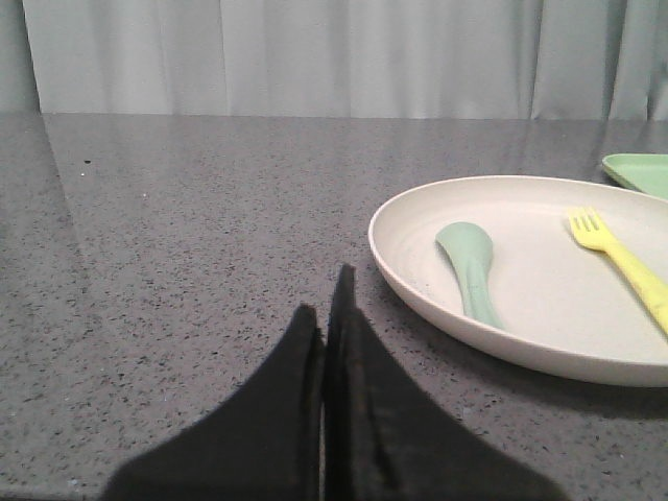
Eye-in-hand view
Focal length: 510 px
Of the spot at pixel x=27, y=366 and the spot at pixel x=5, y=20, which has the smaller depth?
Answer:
spot at pixel x=27, y=366
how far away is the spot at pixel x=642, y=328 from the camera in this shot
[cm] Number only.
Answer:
26.9
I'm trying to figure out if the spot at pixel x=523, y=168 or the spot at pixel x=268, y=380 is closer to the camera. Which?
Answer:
spot at pixel x=268, y=380
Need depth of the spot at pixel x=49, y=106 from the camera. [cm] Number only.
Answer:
78.4
